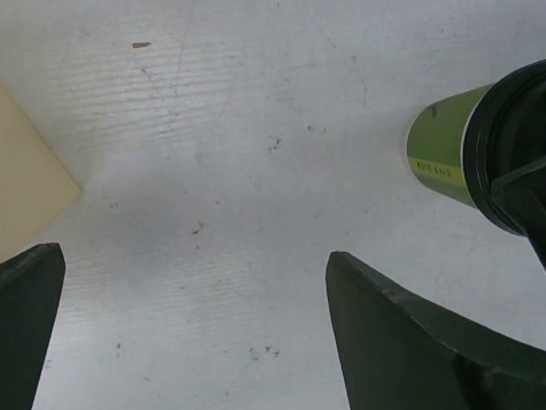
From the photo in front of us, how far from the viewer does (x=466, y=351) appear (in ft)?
0.271

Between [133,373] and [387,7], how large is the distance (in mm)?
313

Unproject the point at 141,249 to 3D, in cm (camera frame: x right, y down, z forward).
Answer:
(-9.2, 3.1, 35.9)

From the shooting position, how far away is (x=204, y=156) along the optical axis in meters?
0.360

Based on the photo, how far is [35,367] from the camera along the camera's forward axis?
12.5cm

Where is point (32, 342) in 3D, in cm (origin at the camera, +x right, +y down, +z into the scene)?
(-5.8, 3.3, 12.2)

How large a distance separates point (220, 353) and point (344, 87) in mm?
208

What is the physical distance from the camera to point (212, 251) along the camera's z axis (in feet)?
1.213

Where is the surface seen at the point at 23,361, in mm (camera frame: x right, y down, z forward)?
(-58, 36, 116)

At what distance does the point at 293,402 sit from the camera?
1.302 feet

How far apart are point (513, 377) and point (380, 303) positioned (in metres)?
0.040

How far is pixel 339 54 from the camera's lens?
37.0 cm

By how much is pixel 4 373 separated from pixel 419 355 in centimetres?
8.3

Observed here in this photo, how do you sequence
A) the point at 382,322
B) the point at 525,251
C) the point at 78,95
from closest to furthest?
1. the point at 382,322
2. the point at 78,95
3. the point at 525,251

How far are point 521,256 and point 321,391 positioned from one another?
0.181m

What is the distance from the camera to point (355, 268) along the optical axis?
0.129 m

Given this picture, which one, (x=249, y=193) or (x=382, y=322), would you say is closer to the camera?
(x=382, y=322)

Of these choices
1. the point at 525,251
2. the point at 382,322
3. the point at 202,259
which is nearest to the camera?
the point at 382,322

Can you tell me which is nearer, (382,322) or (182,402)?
(382,322)

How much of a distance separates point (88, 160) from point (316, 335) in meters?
0.206

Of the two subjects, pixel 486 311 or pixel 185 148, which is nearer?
pixel 185 148

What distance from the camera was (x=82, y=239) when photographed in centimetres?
35.0

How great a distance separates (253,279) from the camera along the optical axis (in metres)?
0.378
